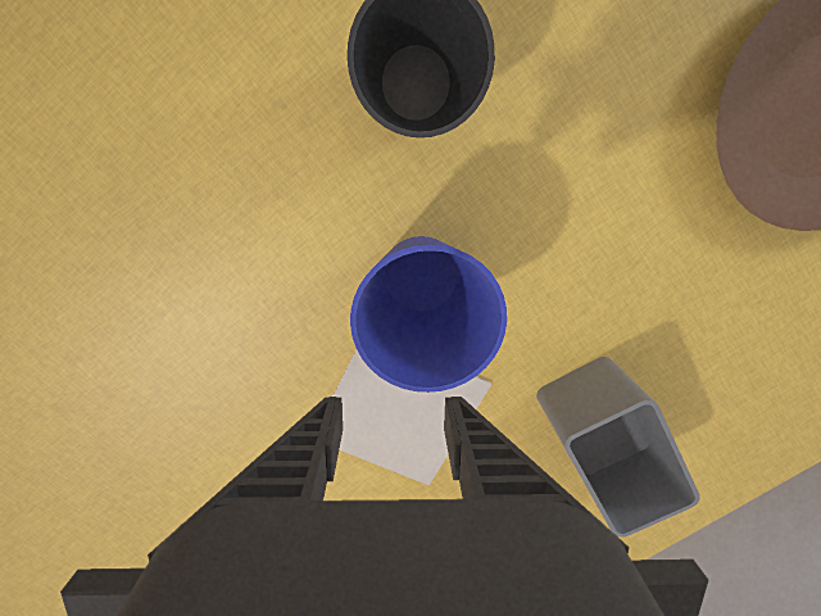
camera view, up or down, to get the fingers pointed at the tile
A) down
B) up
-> A)
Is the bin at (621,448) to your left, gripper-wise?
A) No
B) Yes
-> A)
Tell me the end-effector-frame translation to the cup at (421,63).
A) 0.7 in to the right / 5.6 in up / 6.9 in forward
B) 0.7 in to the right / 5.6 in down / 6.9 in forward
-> A)
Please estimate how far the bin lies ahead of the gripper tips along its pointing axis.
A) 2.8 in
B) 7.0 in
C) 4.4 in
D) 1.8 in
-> B)
